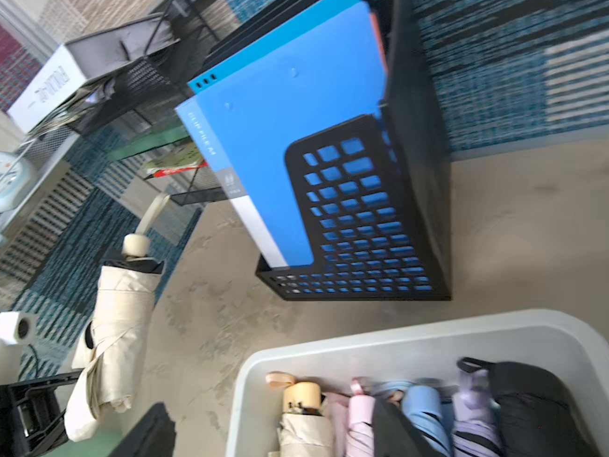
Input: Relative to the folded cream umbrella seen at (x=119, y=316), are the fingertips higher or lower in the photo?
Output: In the photo, the fingertips appear lower than the folded cream umbrella seen at (x=119, y=316).
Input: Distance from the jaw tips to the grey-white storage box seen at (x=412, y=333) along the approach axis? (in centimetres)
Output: Close to 13.8 centimetres.
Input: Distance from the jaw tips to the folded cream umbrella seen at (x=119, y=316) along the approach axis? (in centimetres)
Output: Close to 19.6 centimetres.
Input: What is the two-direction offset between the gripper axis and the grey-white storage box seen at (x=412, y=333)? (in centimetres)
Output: Shift 11.3 centimetres to the right and 8.9 centimetres down.
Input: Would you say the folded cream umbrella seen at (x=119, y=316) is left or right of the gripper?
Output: Looks like left.
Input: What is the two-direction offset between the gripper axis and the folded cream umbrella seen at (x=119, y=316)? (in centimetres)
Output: In the end effector's frame, pointing the fingers straight at the folded cream umbrella seen at (x=119, y=316) calls for a shift of 16.0 centimetres to the left and 12.0 centimetres down.
